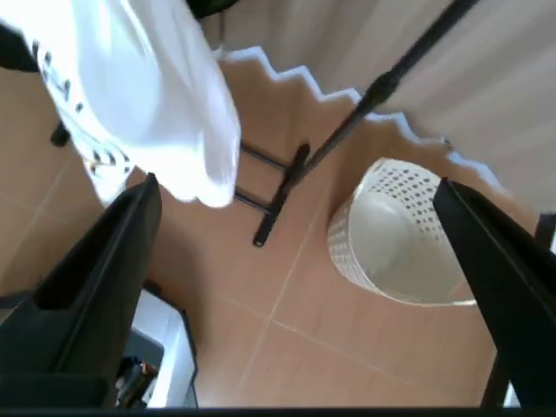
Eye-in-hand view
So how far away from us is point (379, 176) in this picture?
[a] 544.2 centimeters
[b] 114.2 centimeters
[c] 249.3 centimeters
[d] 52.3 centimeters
[b] 114.2 centimeters
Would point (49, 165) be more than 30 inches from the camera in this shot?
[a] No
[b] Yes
[b] Yes
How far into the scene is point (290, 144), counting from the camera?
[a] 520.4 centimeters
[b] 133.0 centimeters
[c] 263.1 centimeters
[b] 133.0 centimeters
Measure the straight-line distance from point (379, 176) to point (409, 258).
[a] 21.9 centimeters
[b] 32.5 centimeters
[b] 32.5 centimeters
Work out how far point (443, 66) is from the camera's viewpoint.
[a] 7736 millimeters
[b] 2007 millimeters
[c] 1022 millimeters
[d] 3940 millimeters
[c] 1022 millimeters
